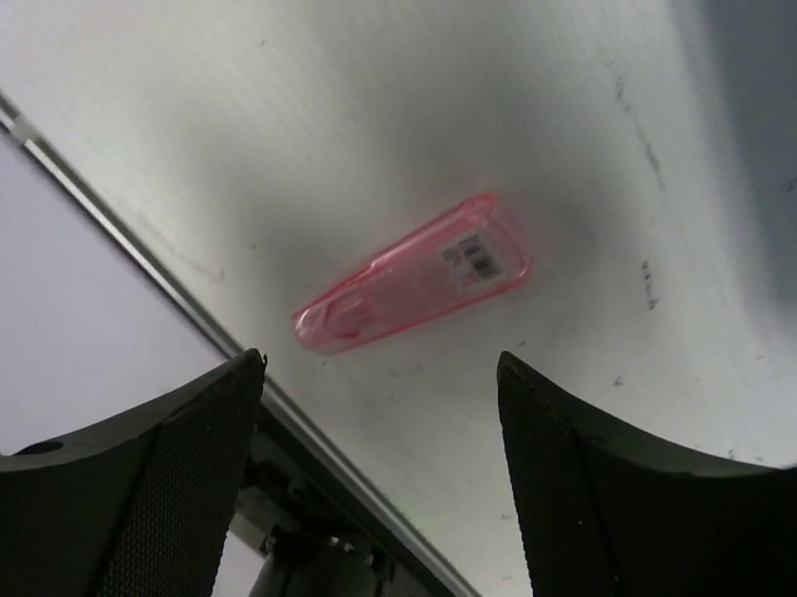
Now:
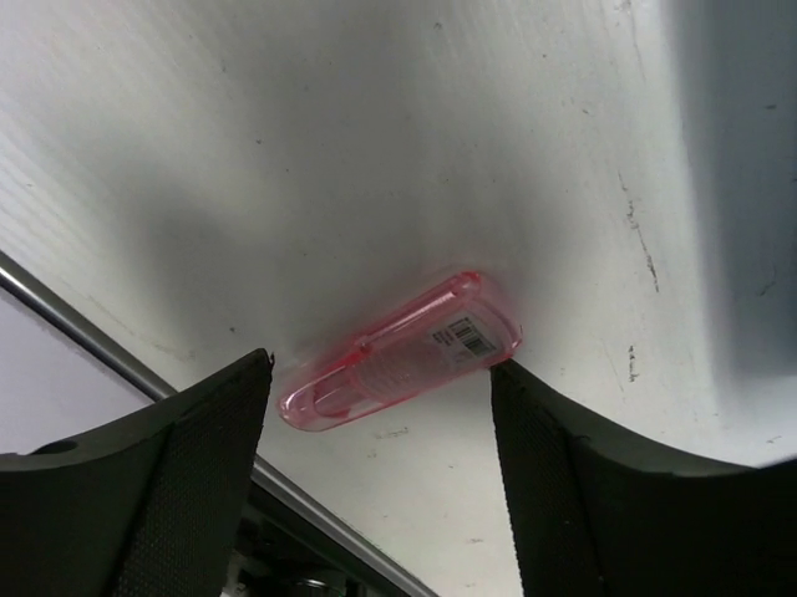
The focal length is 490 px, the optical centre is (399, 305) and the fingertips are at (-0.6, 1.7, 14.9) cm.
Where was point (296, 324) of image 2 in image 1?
[318, 243]
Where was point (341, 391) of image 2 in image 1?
[352, 310]
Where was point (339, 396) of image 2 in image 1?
[350, 316]
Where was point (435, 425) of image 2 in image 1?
[450, 364]
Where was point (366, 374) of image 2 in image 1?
[377, 294]
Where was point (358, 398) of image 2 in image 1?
[368, 319]
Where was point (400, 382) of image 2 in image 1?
[409, 304]
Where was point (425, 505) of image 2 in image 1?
[449, 465]
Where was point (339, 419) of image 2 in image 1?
[350, 341]
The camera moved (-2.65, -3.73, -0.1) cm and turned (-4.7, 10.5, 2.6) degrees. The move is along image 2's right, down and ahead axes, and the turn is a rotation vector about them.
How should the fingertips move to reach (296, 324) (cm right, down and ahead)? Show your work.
Same point in image 1: (318, 243)
Lens distortion: small
With the camera's turn undone = (318, 243) rotated by (4.7, -10.5, -2.6) degrees = (216, 203)
Shift in y = 203 - 324 = -121 px
Pixels from centre = 203 - 305 = -102 px
Depth = (focal length * move down - pixels from centre * move ahead) / shift = (490 * (-3.73) - (-102) * (-0.1)) / (-121) = (-1827.7 - 10.2) / (-121) = -1837.9 / (-121) = 15.2 cm
Right of the camera = (x - centre x) * depth / focal length = (296 - 399) * 15.2 / 490 = -3.2 cm
Down from the camera = (y - centre y) * depth / focal length = (324 - 305) * 15.2 / 490 = 0.6 cm
Offset = (right, down, depth) - fingertips = (-3.2, 0.6, 15.2) - (-0.6, 1.7, 14.9) = (-2.6, -1.1, 0.3) cm
Between the fingers? maybe
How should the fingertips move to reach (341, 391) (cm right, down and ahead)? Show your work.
Same point in image 1: (352, 310)
Lens distortion: small
With the camera's turn undone = (352, 310) rotated by (4.7, -10.5, -2.6) degrees = (258, 273)
Shift in y = 273 - 391 = -118 px
Pixels from centre = 273 - 305 = -32 px
Depth = (focal length * move down - pixels from centre * move ahead) / shift = (490 * (-3.73) - (-32) * (-0.1)) / (-118) = (-1827.7 - 3.2) / (-118) = -1830.9 / (-118) = 15.5 cm
Right of the camera = (x - centre x) * depth / focal length = (341 - 399) * 15.5 / 490 = -1.8 cm
Down from the camera = (y - centre y) * depth / focal length = (391 - 305) * 15.5 / 490 = 2.7 cm
Offset = (right, down, depth) - fingertips = (-1.8, 2.7, 15.5) - (-0.6, 1.7, 14.9) = (-1.2, 1.0, 0.6) cm
Between the fingers? maybe
